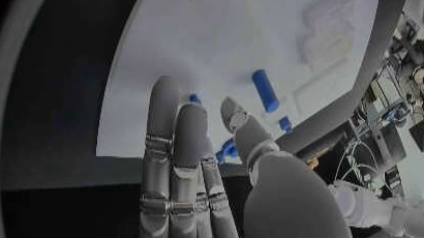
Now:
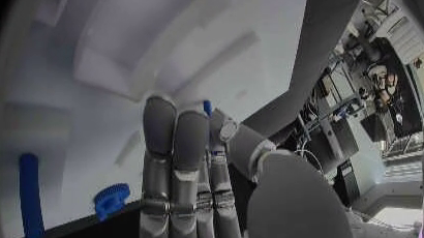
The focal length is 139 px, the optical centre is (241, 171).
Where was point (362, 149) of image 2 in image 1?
[410, 157]
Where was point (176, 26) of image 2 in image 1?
[326, 52]
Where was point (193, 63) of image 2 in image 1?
[323, 68]
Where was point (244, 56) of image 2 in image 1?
[339, 67]
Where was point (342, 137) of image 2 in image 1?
[391, 142]
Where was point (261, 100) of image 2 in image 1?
[336, 95]
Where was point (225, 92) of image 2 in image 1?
[326, 86]
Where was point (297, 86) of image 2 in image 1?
[356, 87]
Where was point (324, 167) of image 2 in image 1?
[373, 170]
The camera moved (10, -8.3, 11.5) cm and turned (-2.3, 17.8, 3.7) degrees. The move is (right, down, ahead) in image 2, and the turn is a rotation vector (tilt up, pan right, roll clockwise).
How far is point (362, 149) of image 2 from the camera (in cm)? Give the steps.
In image 1: (410, 157)
Lens distortion: too large to triangulate
Depth: about 246.3 cm
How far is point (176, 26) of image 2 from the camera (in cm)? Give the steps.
In image 1: (326, 52)
Lens distortion: too large to triangulate
Depth: about 5.7 cm
